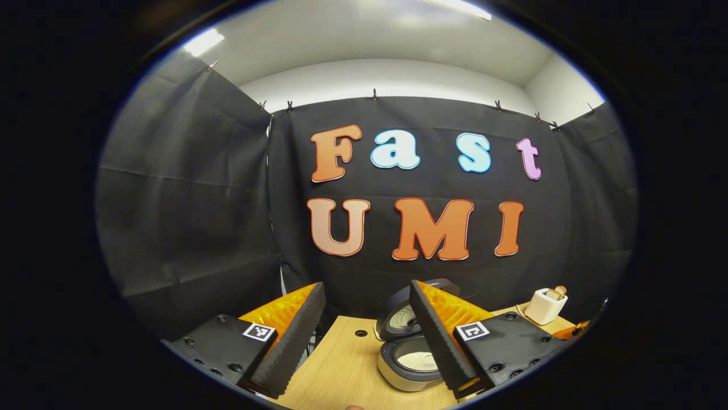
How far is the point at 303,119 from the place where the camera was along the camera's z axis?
3.023 feet

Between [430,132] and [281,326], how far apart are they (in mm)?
953

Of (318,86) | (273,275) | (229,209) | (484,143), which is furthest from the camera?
(318,86)

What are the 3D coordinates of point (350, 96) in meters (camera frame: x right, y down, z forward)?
(-0.082, -0.745, 0.898)

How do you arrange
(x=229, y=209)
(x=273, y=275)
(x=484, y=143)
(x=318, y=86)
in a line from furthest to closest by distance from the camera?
(x=318, y=86) > (x=273, y=275) > (x=484, y=143) > (x=229, y=209)

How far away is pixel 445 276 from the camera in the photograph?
0.75 meters

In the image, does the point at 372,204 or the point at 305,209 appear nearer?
the point at 372,204

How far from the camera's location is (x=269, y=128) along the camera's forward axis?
93.4 centimetres

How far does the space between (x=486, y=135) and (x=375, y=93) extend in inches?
26.83

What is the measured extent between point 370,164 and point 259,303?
0.96 meters

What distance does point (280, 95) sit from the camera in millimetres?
951

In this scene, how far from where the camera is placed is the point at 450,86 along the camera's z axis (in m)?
0.82

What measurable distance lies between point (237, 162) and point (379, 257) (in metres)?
0.85

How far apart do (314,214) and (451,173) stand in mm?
708

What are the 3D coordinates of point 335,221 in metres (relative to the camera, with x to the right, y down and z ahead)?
(-0.138, 0.079, 0.869)

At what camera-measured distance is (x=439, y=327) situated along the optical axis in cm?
7.6

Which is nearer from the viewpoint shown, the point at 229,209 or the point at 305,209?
the point at 229,209

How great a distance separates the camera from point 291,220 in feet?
3.03

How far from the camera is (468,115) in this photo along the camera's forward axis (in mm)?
765

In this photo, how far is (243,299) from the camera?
0.58m

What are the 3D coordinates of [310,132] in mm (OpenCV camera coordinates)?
(-295, -470, 906)

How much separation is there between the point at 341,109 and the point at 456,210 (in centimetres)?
85.1

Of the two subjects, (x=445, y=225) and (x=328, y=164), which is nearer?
(x=445, y=225)
